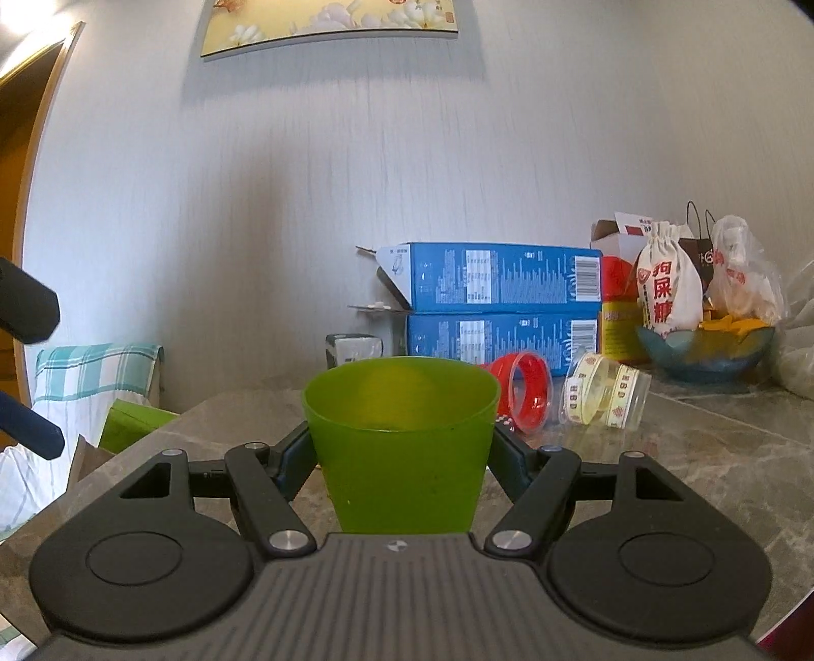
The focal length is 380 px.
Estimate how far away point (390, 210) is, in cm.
80.2
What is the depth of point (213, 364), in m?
0.80
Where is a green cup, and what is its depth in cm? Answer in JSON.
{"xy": [425, 476], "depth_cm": 10.4}
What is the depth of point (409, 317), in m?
0.55
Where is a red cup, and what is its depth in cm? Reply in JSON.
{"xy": [529, 409], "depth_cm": 34.0}
